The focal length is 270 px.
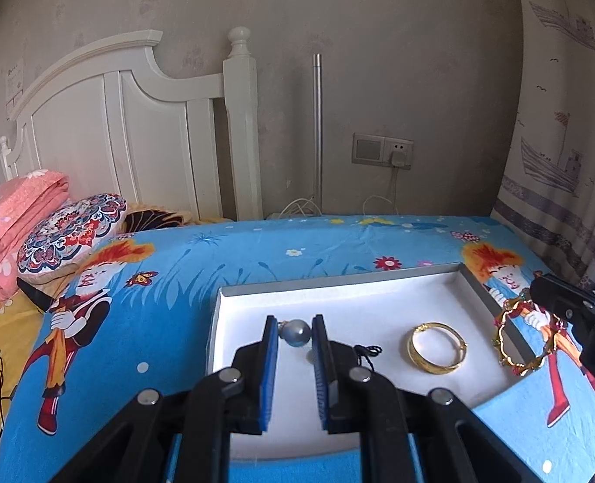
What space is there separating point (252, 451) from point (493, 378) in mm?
228

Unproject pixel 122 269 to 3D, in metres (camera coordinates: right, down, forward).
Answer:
(-0.251, 0.037, 0.325)

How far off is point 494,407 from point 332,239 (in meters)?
0.31

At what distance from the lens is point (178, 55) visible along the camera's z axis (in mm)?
610

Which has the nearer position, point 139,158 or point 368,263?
point 368,263

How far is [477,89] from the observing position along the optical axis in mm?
564

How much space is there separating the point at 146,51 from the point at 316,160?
2.083 ft

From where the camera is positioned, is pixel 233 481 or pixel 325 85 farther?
pixel 325 85

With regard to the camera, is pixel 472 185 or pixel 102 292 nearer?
pixel 102 292

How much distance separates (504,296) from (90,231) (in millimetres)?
799

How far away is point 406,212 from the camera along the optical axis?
31.30 inches

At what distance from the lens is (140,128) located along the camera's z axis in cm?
68.8

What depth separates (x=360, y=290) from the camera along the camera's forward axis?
28.3 cm

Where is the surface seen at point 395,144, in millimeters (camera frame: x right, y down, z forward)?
(281, -281, 698)

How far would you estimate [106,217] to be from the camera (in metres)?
0.54

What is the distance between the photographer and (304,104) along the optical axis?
675mm

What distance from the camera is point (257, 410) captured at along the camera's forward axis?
0.06 m

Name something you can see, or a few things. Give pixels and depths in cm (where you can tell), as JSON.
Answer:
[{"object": "gold bangle", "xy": [437, 354]}, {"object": "grey-blue pearl", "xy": [296, 333], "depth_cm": 11.9}, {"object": "white tray", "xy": [476, 285], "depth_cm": 26.7}]
